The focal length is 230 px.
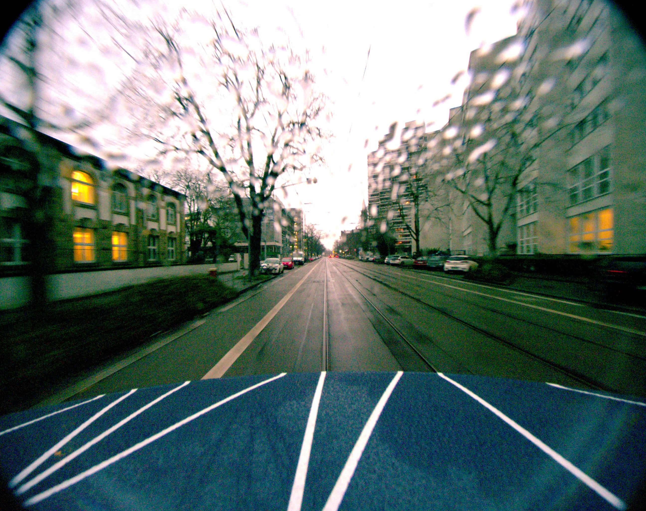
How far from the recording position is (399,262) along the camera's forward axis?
29.9 meters

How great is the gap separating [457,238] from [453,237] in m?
0.57

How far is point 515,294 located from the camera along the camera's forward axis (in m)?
9.68

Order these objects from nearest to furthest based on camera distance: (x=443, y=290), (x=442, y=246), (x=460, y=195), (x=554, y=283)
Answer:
(x=443, y=290) → (x=554, y=283) → (x=460, y=195) → (x=442, y=246)

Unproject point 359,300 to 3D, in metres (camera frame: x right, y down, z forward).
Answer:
(1.32, 1.58, 8.50)

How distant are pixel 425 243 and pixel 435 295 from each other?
1598 inches

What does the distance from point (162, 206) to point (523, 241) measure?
118ft

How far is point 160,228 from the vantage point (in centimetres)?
2057

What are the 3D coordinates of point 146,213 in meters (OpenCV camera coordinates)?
(-14.89, -3.71, 18.97)

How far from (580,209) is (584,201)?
1.88 ft

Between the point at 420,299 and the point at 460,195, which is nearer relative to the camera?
the point at 420,299

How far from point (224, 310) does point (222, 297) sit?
3.82ft

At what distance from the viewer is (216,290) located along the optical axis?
892 centimetres

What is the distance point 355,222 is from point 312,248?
29.9 meters

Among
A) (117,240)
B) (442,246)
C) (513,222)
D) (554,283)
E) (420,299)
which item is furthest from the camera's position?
(442,246)

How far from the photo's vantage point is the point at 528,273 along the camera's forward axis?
673 inches

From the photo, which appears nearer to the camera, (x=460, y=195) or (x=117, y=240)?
(x=117, y=240)

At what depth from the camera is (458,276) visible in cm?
1632

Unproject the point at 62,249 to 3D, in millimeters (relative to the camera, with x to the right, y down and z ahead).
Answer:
(-14767, -492, 12798)

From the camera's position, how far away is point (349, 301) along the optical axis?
27.7 ft

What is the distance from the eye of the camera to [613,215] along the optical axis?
44.0 feet

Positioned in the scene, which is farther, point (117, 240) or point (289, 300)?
point (117, 240)

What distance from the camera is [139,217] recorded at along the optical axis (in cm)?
1812
